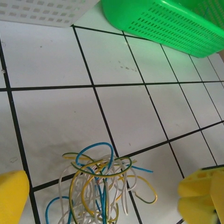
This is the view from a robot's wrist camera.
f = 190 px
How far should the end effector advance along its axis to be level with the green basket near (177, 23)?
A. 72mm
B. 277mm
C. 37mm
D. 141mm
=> B
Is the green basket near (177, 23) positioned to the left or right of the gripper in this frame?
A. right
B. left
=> A
